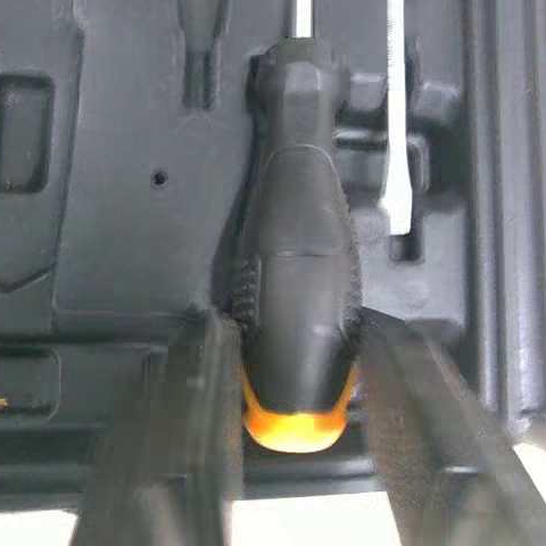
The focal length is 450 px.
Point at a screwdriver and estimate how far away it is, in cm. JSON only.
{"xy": [296, 304], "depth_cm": 8.3}
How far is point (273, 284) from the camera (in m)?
0.084
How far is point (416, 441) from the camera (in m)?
0.063
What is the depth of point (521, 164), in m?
0.110
